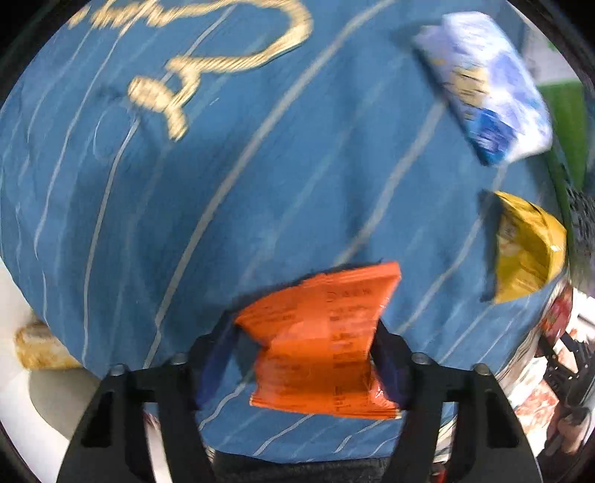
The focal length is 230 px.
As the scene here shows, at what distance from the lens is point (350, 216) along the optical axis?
0.328 feet

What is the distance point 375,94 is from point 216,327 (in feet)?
0.424

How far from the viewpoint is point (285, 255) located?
0.342ft

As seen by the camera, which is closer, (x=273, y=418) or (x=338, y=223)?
(x=338, y=223)

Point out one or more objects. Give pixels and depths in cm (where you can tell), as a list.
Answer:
- orange snack packet (319, 342): 8.5 cm
- blue-and-white packet (487, 81)
- blue striped cloth (186, 223): 9.7 cm
- yellow packet (528, 248)

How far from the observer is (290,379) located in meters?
0.089

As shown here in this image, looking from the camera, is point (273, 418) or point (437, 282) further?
point (273, 418)

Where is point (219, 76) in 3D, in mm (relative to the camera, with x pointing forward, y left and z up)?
(77, 37, 81)

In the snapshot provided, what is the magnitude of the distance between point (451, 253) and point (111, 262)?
19.5cm

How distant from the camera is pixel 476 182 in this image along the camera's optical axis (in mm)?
96

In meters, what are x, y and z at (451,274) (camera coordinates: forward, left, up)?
(0.112, -0.089, -0.012)

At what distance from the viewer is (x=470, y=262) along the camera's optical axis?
0.362ft

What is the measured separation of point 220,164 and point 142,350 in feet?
0.431

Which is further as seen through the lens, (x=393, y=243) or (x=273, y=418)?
(x=273, y=418)

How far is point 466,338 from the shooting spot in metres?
0.129

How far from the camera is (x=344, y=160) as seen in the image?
3.65 inches

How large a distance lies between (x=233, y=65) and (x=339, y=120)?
5.7cm

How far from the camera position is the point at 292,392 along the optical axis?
0.289 feet
